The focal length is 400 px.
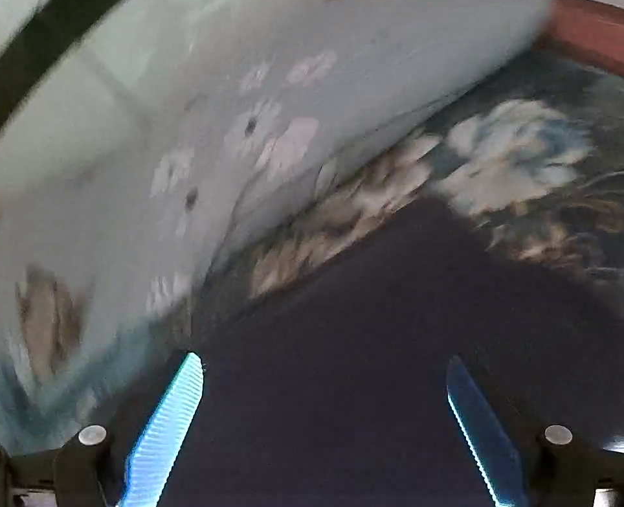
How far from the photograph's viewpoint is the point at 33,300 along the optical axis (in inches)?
28.79

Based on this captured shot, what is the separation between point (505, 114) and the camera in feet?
1.528

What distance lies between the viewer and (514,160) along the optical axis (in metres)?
0.415

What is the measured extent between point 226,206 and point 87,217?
2.791 feet

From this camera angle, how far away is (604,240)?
0.300 meters

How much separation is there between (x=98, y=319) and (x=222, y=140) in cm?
45.3

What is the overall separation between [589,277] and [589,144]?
0.572 feet

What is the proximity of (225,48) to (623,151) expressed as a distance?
1.660 meters

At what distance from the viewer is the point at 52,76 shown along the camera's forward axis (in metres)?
1.421

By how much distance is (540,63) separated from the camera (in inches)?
18.98

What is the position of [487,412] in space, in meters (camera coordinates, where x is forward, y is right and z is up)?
(0.080, 0.040, -0.036)

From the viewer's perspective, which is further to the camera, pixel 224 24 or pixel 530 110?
pixel 224 24

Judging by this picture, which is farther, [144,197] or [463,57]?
[144,197]

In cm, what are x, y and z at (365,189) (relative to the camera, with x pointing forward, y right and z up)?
(53.5, 7.2, 8.7)

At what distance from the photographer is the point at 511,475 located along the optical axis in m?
0.064

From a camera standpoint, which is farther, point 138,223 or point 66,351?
point 138,223

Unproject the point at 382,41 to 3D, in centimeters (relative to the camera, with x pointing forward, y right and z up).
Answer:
(69.1, 13.4, 41.3)

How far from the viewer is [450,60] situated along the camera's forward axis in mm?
504

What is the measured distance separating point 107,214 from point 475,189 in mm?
1006

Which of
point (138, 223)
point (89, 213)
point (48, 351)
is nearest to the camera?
point (48, 351)

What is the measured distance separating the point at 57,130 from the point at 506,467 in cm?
206.2

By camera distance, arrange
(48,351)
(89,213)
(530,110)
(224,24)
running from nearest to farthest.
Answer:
(530,110) → (48,351) → (89,213) → (224,24)

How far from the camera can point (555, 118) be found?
0.411 meters
